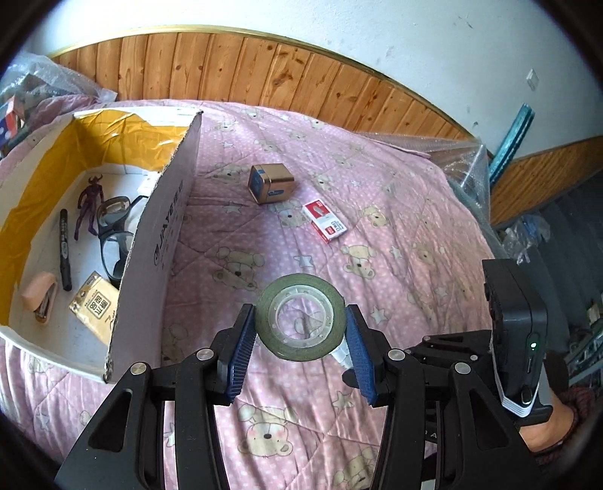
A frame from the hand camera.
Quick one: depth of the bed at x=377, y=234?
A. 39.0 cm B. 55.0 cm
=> A
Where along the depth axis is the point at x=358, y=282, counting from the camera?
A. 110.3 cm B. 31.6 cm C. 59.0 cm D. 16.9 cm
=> B
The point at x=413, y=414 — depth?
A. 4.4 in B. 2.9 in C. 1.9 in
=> C
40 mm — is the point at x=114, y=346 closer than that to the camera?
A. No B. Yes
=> A
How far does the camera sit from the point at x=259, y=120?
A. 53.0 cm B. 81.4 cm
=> A
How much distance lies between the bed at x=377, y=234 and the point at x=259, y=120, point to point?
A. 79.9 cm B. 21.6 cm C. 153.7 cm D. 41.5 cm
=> D
